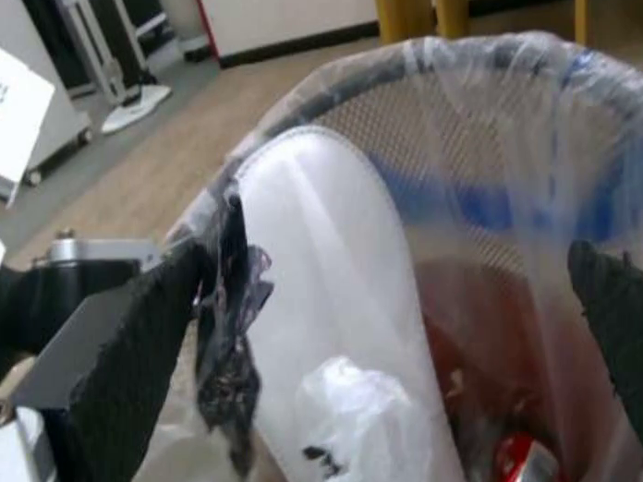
Find the depth of point [198, 56].
1: 514 centimeters 2: 260 centimeters 3: 131 centimeters 4: 66 centimeters
2
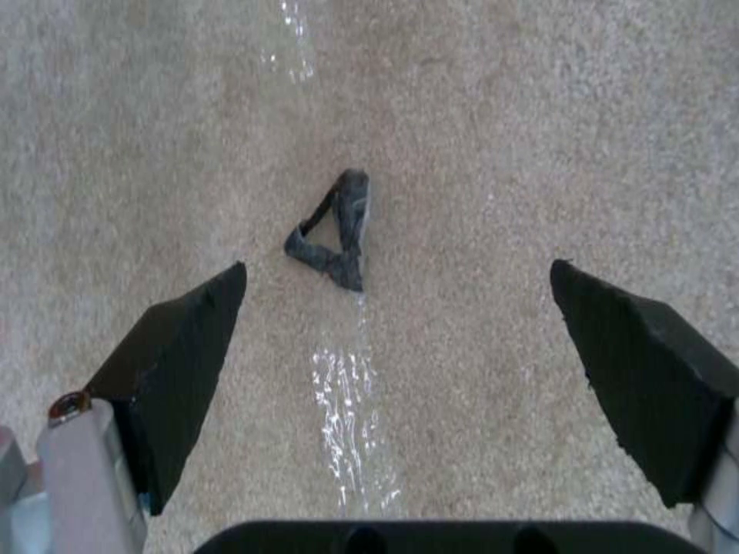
Find the depth of the shiny tape strip at [350, 415].
1: 41 centimeters 2: 24 centimeters
2
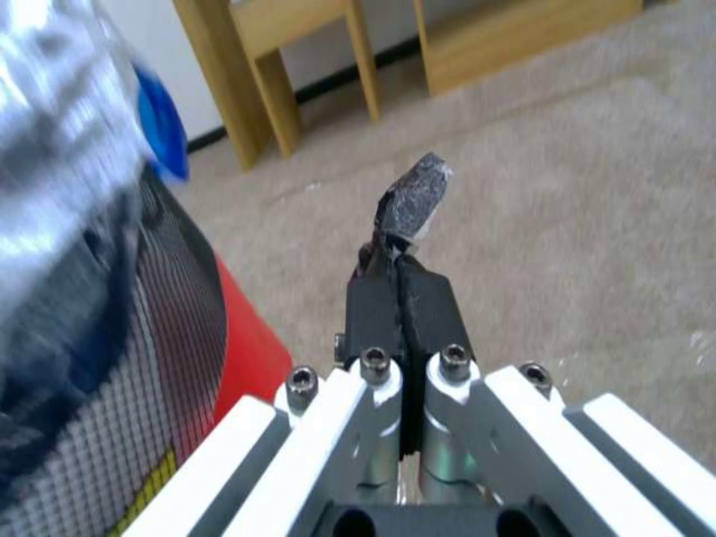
Find the depth of the black scrap at [415, 200].
1: 13 centimeters 2: 28 centimeters
1
